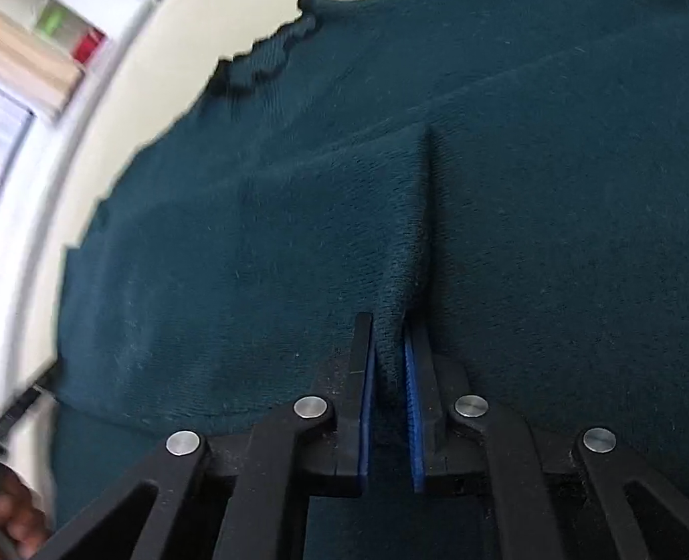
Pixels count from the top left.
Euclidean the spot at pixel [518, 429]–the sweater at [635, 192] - 7.3cm
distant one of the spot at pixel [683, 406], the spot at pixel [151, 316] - The spot at pixel [151, 316]
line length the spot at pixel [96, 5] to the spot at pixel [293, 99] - 197.4cm
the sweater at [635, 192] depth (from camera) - 9.3cm
